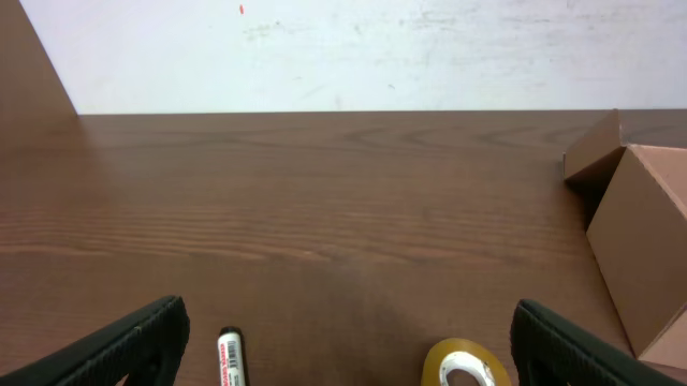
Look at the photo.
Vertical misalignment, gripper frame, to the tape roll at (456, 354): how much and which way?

0.126 m down

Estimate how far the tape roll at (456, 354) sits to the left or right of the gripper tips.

0.074 m to the right

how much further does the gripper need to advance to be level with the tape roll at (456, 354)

0.090 m

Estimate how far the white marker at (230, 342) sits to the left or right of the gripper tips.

0.083 m to the left

